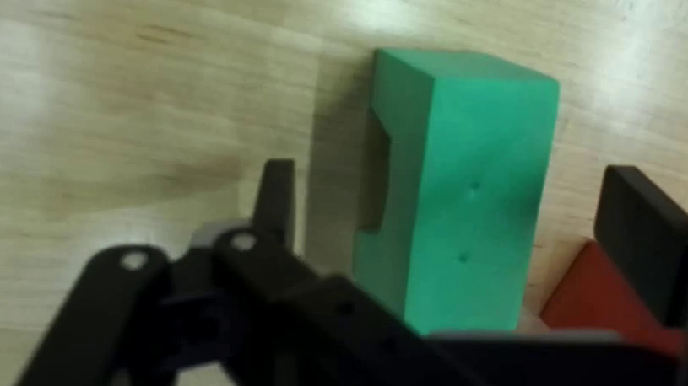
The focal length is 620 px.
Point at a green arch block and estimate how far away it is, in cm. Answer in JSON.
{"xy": [482, 181], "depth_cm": 14.9}
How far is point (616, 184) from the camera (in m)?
0.153
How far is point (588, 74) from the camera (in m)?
0.205
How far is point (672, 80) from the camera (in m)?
0.217
